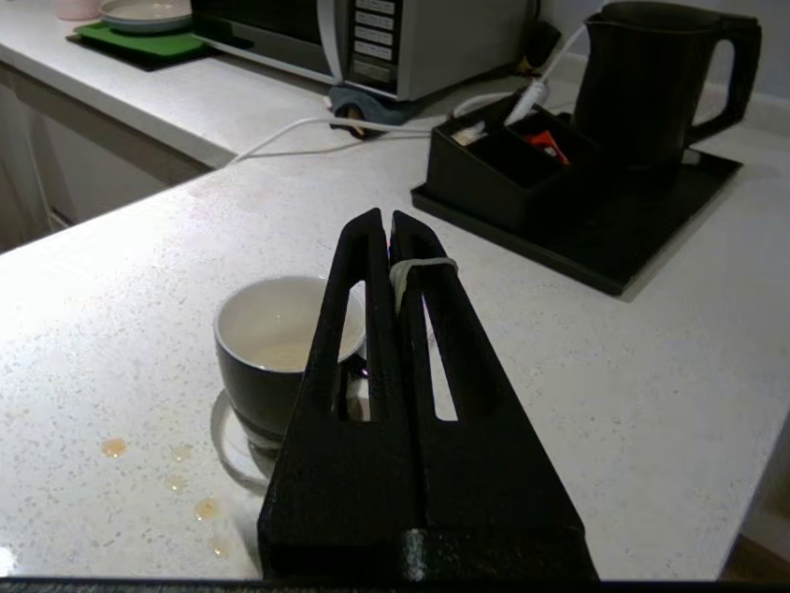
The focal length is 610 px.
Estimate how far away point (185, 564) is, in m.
0.34
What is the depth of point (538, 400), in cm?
44.2
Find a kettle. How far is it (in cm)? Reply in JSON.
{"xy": [655, 39], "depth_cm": 61.0}
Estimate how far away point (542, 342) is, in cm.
49.3
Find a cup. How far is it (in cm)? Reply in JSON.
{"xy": [265, 320], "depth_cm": 38.9}
